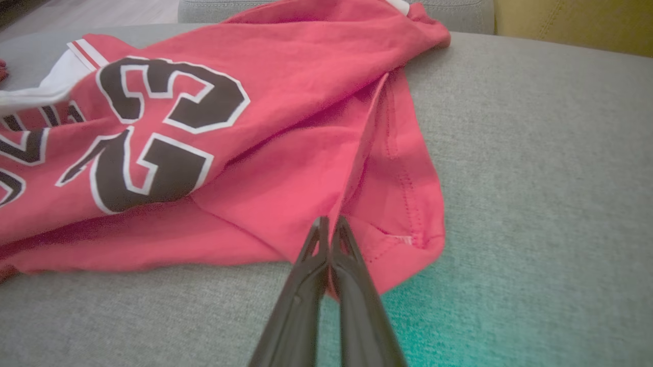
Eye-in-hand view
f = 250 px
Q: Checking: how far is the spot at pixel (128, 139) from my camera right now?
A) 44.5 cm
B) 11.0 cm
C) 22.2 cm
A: B
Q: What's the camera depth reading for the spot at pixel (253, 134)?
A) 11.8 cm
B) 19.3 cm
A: A
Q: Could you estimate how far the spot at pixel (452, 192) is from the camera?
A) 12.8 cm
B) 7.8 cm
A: A
